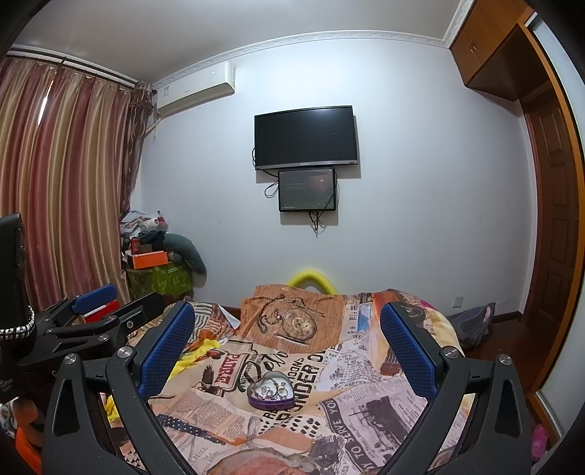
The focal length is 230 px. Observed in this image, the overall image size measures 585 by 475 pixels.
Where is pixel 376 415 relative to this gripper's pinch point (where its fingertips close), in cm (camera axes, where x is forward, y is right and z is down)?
(17.4, 17.1, 29.1)

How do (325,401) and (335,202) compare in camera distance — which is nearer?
(325,401)

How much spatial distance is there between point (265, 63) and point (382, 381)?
220.3 cm

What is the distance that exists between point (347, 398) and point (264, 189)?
151.6 cm

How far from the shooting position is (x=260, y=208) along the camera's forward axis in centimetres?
169.5

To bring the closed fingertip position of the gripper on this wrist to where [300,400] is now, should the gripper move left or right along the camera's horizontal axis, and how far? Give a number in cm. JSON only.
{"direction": "right", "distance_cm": 3.3}

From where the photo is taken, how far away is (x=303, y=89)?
148.0cm

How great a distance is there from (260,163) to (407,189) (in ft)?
3.513

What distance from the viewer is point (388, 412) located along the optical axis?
309mm

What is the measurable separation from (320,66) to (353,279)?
1.715 meters

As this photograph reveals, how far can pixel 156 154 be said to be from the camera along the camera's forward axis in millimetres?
1910

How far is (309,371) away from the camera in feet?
1.606

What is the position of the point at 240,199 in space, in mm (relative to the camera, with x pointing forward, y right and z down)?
(1728, -349, -331)

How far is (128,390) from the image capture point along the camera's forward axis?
0.154 ft

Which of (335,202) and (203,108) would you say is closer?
(335,202)

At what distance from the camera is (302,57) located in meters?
1.428

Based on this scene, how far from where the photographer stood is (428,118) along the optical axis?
4.144 ft

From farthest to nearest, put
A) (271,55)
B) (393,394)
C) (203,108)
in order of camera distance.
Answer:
1. (203,108)
2. (271,55)
3. (393,394)

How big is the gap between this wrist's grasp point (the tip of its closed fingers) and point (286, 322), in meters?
0.696

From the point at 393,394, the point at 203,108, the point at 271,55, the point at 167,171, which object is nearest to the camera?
the point at 393,394

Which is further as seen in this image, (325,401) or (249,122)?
(249,122)

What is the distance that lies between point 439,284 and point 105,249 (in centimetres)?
268.6

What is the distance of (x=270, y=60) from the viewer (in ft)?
4.908

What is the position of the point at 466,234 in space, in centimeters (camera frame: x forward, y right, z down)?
(130.2, 137.7, -5.4)

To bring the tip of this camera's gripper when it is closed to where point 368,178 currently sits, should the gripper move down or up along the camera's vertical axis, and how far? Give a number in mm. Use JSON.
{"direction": "up", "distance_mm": 478}

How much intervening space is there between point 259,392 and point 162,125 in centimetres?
242.8

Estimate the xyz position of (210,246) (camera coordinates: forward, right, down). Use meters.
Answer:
(1.848, -0.629, 0.041)
